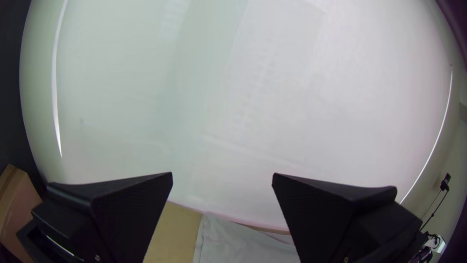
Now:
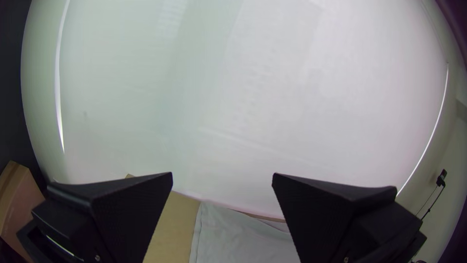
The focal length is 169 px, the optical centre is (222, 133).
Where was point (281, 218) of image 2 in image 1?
[286, 229]
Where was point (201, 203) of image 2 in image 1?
[202, 216]
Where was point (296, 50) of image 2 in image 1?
[300, 52]
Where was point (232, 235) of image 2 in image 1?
[235, 249]
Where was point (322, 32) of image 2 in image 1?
[327, 31]
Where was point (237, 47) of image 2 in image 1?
[236, 50]
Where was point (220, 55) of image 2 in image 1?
[218, 59]
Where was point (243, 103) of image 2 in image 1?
[245, 111]
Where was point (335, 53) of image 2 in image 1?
[342, 54]
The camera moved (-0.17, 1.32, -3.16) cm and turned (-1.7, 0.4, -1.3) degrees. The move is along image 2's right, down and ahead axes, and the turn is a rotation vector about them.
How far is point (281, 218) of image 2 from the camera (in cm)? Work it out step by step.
Same point in image 1: (286, 229)
Lens distortion: too large to triangulate
Depth by eye ≈ 54.4 cm
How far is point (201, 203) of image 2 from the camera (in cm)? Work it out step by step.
Same point in image 1: (202, 216)
Lens distortion: too large to triangulate
Depth by eye ≈ 51.1 cm
